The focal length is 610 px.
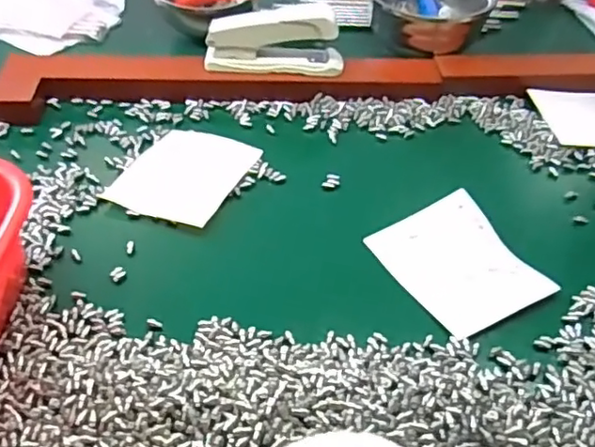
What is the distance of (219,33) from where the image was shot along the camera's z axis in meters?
0.573

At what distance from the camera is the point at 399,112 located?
578mm

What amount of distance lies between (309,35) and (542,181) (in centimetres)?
23.7

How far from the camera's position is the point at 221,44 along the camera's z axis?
0.578 meters

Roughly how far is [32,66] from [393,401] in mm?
450

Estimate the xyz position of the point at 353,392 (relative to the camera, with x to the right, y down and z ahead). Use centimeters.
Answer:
(3.2, 9.6, 33.8)

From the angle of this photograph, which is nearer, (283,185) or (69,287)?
(69,287)

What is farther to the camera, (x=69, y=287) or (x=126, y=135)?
(x=126, y=135)

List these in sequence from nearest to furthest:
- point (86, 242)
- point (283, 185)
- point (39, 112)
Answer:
point (86, 242) → point (283, 185) → point (39, 112)

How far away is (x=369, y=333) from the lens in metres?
0.388

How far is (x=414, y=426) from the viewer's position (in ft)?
1.061

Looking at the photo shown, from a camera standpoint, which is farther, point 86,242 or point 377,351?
point 86,242

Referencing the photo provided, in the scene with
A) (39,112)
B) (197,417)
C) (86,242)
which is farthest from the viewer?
(39,112)

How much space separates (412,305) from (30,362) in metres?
0.247

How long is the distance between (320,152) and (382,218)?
9.6 cm

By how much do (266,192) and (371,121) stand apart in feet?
0.447

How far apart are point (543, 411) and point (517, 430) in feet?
0.091

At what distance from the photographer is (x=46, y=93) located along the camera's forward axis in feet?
1.881

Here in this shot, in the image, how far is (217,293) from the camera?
411 millimetres

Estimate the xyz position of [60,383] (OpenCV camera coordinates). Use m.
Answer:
(-0.138, 0.094, 0.343)

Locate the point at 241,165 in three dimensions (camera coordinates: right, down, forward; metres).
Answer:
(-0.047, -0.046, 0.512)

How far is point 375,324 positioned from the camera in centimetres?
39.5

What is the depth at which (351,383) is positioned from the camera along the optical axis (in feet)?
1.127
